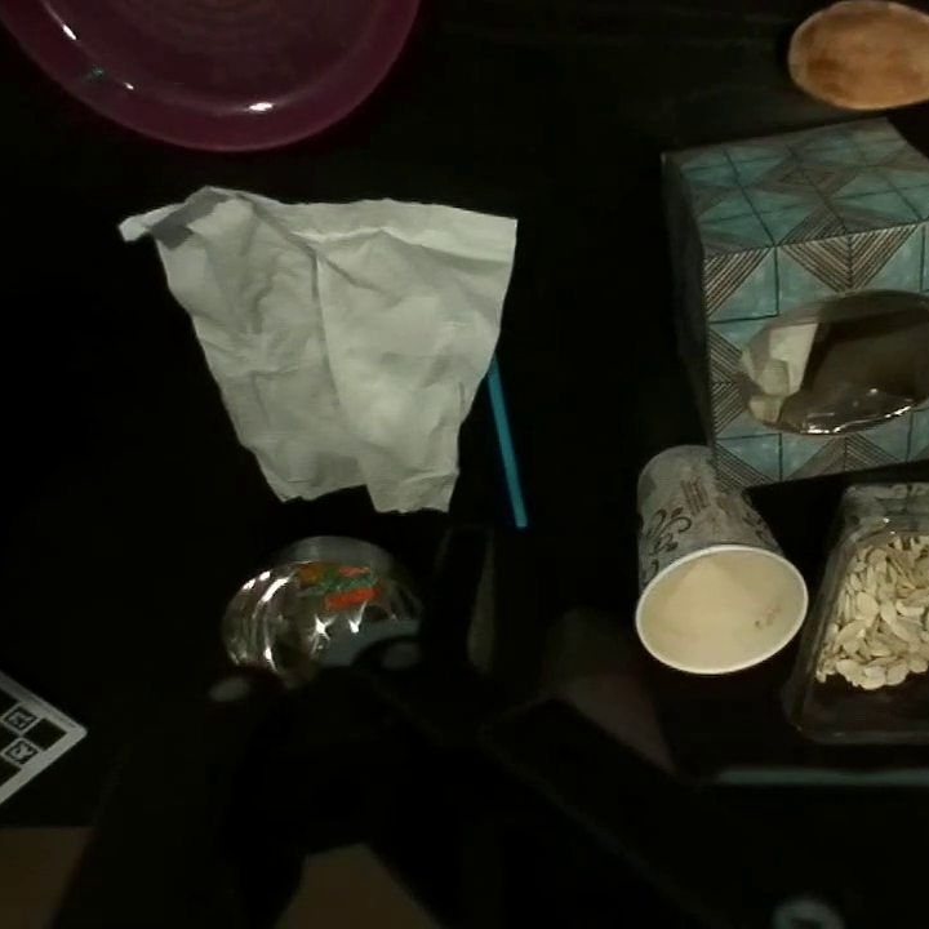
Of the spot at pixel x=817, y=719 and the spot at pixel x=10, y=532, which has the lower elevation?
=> The spot at pixel x=10, y=532
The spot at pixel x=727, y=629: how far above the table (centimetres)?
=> 9.4 cm
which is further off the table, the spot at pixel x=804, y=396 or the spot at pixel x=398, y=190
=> The spot at pixel x=804, y=396
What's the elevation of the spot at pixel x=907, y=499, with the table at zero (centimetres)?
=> 1.5 cm
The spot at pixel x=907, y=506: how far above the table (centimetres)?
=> 2.4 cm
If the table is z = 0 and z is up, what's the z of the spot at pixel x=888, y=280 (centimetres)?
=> 13.1 cm
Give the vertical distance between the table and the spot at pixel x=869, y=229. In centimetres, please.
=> 12.8 cm
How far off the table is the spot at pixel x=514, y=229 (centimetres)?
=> 1.8 cm
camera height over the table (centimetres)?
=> 46.3 cm
